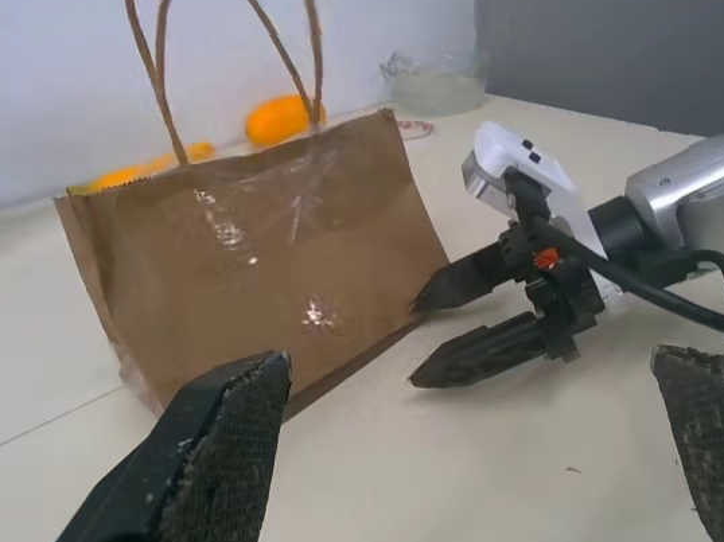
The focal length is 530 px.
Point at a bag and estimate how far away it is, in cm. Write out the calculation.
Location: (257, 248)
Edges: (73, 252), (397, 131)
Span in pixels = √((397 − 73)² + (252 − 131)²) = 346 px
Actual span ≈ 18.6 cm
Depth = focal length × actual span ÷ span in pixels = 530 × 18.6 ÷ 346 = 28.5 cm
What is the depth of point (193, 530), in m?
0.06
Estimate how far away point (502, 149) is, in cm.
24.5
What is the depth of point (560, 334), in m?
0.26
